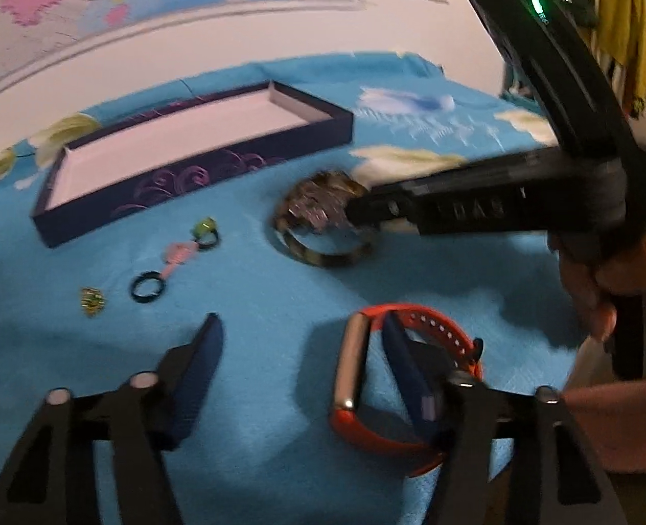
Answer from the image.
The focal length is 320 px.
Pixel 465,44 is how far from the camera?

625 mm

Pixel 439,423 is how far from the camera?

67 mm

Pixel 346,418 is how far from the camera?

98 mm

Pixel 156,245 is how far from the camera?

186 mm

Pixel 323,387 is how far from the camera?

124 mm

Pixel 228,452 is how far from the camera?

102 mm

